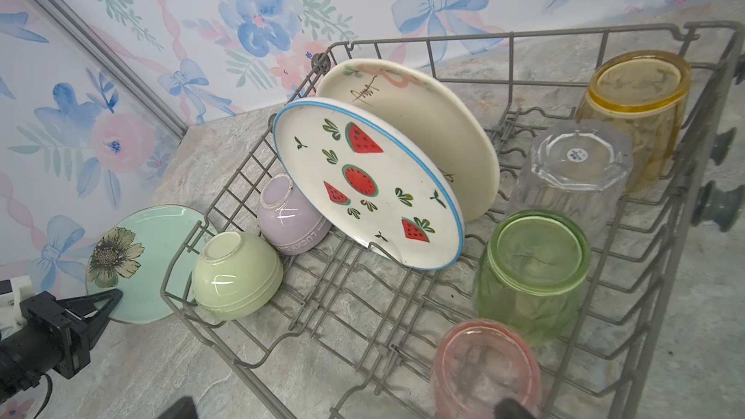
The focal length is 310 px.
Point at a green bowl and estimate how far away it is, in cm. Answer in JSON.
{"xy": [238, 268], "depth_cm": 36.3}
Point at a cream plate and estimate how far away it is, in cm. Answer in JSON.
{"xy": [380, 85], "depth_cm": 26.1}
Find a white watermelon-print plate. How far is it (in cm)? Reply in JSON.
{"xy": [361, 172], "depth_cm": 28.6}
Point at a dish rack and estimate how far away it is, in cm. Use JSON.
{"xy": [330, 355], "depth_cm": 35.0}
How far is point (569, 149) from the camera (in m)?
0.24
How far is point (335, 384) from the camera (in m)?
0.33
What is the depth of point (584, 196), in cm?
22.8
